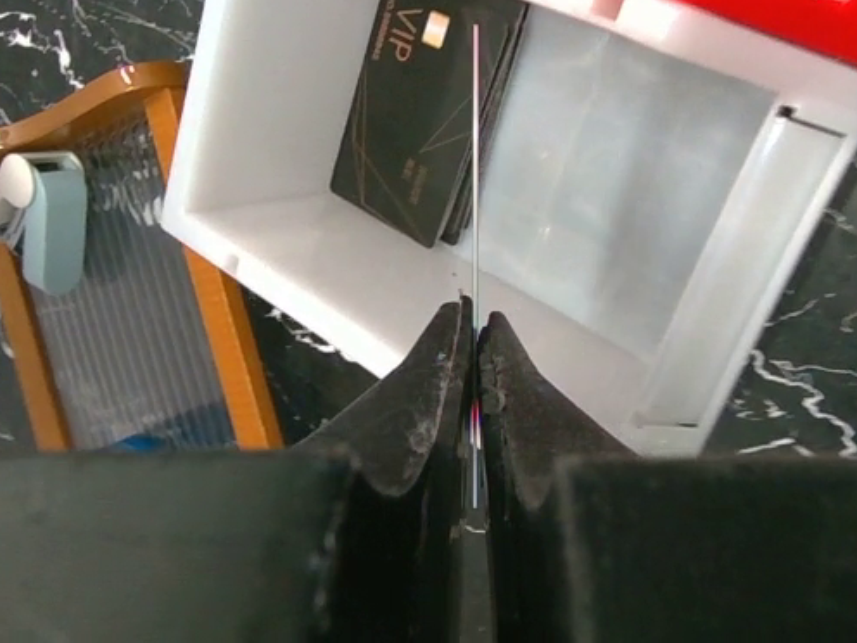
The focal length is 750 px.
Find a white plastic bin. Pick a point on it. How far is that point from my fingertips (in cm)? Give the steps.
Where the fingertips would meet: at (473, 324), depth ≈ 14.9 cm
White plastic bin: at (679, 133), depth ≈ 23.6 cm
Ahead = object depth − fingertip depth = 23.6 − 14.9 = 8.7 cm
Right of the fingertips ≈ 6.4 cm
Down from the fingertips ≈ -5.0 cm
Total distance = √(ahead² + right² + down²) = √(8.7² + 6.4² + (-5.0)²) = 11.9 cm
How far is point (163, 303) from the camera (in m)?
0.362
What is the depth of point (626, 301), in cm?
25.3
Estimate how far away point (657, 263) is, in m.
0.246
